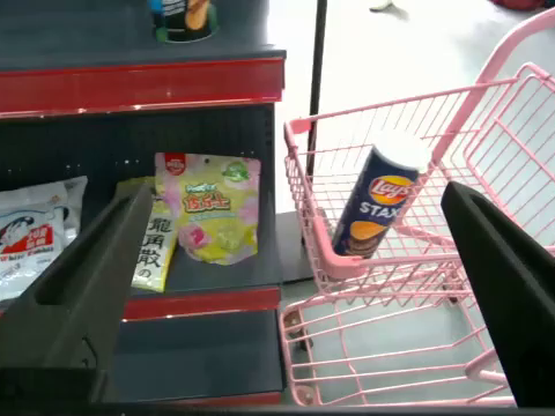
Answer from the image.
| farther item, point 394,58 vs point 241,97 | point 394,58 |
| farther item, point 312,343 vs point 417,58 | point 417,58 |
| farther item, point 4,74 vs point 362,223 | point 362,223 |
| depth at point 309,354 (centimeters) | 109.6 |
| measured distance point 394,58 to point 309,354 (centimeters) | 214.9 |
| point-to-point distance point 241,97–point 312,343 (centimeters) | 91.6 |
